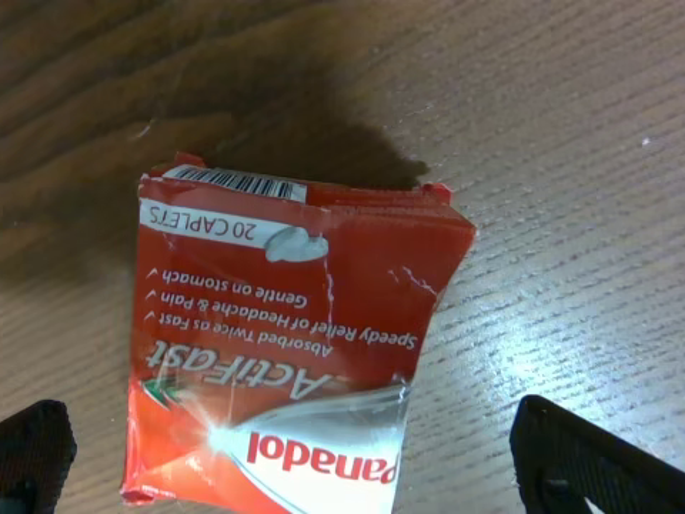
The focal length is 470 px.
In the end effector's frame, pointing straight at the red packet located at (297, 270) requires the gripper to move up.
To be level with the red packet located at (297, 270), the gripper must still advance 13 millimeters.
